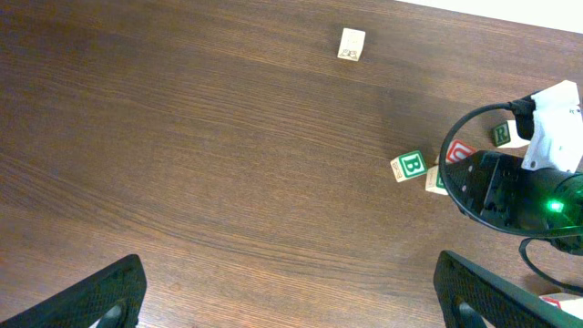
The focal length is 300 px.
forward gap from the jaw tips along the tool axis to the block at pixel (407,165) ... 26.1 cm
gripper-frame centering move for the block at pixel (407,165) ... right: 14.5 cm / down: 9.1 cm
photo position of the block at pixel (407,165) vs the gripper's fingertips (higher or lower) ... higher
